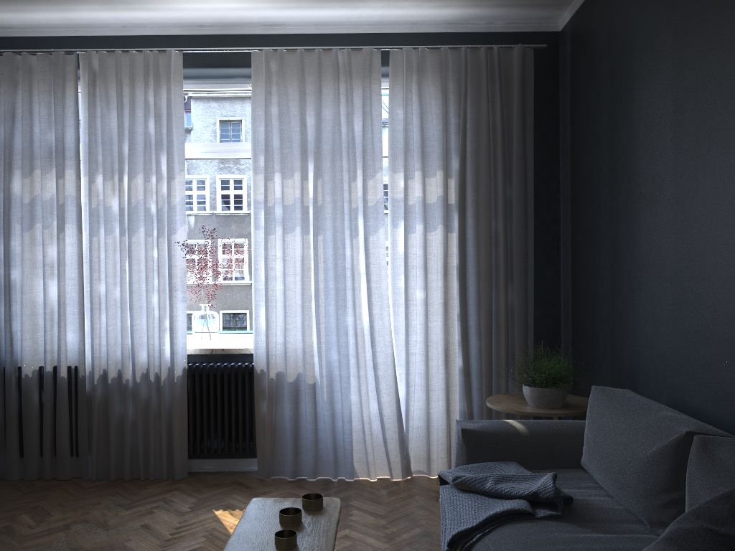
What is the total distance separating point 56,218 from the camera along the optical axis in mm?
4171

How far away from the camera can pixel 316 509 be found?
2.08 meters

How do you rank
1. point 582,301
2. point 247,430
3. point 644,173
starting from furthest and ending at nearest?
point 247,430
point 582,301
point 644,173

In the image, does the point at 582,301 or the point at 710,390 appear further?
the point at 582,301

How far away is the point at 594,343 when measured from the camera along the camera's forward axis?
146 inches

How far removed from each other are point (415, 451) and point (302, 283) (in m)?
1.32

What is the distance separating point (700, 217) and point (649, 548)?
1.51 meters

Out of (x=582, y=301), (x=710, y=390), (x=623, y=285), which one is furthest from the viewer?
(x=582, y=301)

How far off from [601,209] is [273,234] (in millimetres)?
1992

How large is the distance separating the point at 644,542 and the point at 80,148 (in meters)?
4.19

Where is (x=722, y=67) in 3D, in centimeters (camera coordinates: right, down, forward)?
(132, -81, 236)

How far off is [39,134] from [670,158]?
12.3 feet

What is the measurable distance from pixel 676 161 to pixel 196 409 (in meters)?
3.14

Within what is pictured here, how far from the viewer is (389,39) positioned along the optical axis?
14.1ft

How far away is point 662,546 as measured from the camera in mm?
1460

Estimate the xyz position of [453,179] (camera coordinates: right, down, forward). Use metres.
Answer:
(0.56, -0.68, 4.09)

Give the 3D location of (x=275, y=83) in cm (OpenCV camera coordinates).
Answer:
(-59, -131, 412)

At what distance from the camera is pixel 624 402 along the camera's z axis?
8.63 ft

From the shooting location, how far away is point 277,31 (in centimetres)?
427

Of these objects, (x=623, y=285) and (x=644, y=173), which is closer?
(x=644, y=173)

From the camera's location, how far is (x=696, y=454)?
1.95 m

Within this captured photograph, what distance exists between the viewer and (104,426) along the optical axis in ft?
13.6
